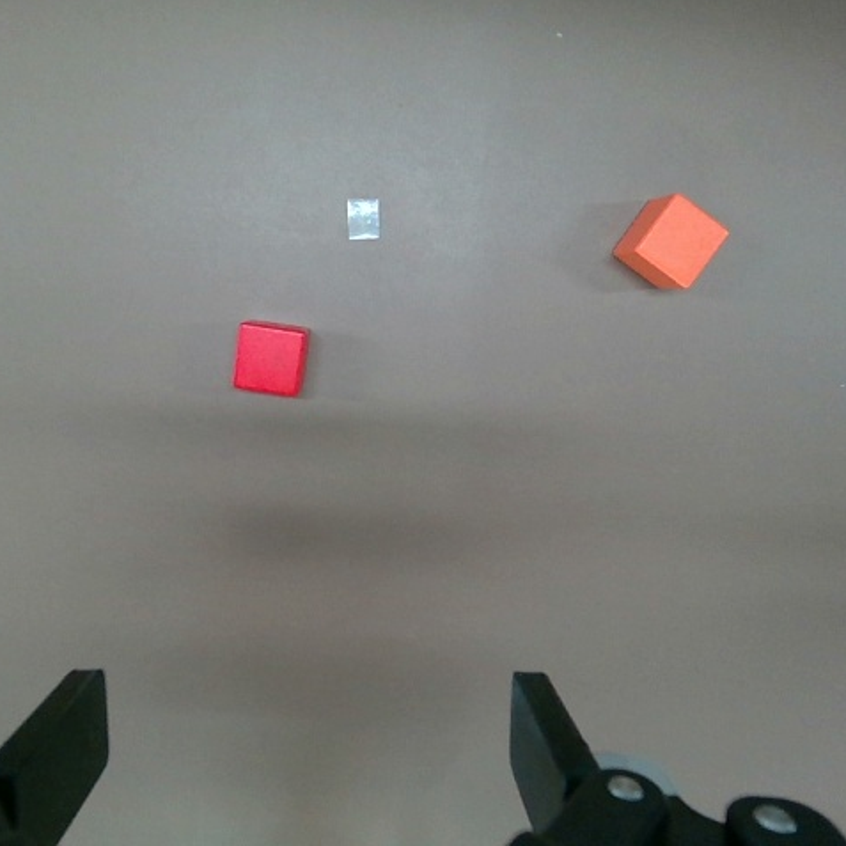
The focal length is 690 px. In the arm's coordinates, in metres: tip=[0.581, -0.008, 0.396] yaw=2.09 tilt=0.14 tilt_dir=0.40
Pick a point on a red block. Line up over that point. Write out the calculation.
Red block: at (272, 348)
Where the gripper would land: (350, 392)
Error right in the image ≈ -0.055 m
Error up in the image ≈ 0.042 m
Image right, in the arm's axes = (cos(yaw), sin(yaw)) = (cos(2.09), sin(2.09)) = (-0.496, 0.868)
Image up, in the arm's axes = (-sin(yaw), cos(yaw)) = (-0.868, -0.496)
Move = error right × image right + error up × image up = -0.055 × (-0.496, 0.868) + 0.042 × (-0.868, -0.496) = (-0.009, -0.069) m
New position = tip + move = (0.581, -0.008) + (-0.009, -0.069) = (0.572, -0.077) m
Length of the move = √((-0.009)² + (-0.069)²) = 0.070 m
Lined up before moving (within 0.02 m)? 0.070 ≥ 0.02, so no
